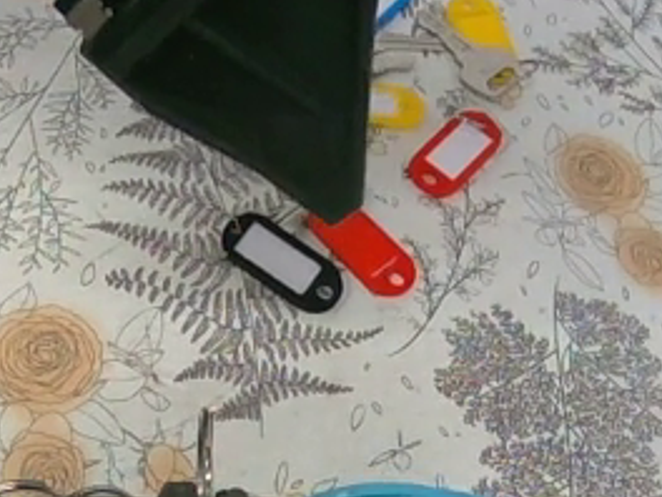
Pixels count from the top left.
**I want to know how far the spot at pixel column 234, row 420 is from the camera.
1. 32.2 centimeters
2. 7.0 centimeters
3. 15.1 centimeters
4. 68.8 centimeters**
1

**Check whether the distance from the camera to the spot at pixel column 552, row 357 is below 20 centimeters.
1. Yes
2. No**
2

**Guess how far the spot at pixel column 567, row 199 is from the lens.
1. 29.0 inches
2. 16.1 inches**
2

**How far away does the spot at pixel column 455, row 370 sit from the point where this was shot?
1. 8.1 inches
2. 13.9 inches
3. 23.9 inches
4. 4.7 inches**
2

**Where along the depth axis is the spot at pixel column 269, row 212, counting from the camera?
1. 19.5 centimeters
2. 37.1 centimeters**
2

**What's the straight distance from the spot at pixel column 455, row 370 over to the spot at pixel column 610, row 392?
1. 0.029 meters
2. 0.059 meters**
2

